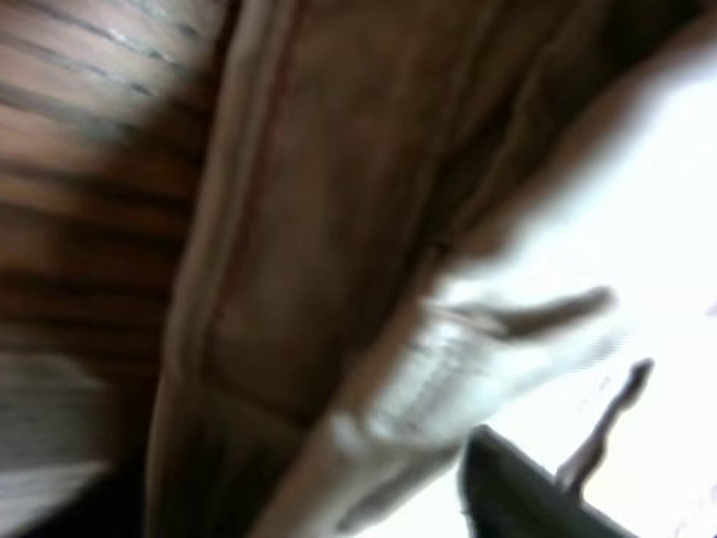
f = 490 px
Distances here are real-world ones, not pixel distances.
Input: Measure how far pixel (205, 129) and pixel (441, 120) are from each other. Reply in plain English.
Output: The 3D distance between pixel (205, 129) and pixel (441, 120) comes to 0.039 m.
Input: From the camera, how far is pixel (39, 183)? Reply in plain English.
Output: The range from the camera to pixel (39, 183) is 0.060 m.
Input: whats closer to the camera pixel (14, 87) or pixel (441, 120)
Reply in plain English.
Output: Depth-wise, of pixel (14, 87) and pixel (441, 120), the nearer is pixel (14, 87).
